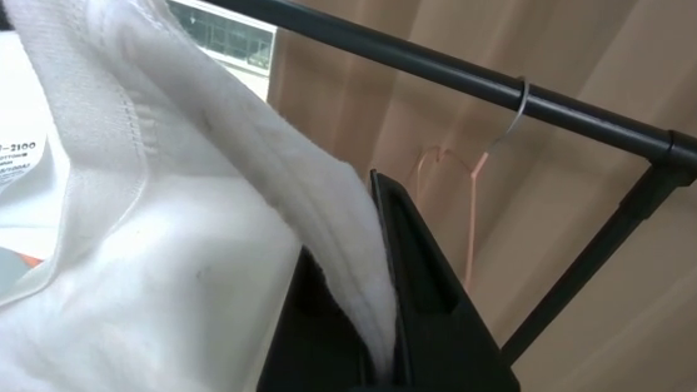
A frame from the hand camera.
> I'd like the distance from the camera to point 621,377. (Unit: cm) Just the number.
72.2
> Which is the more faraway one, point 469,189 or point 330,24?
point 469,189
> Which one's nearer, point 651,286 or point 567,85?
point 567,85
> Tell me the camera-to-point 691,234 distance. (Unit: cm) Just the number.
55.8
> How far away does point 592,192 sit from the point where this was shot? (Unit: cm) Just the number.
57.8
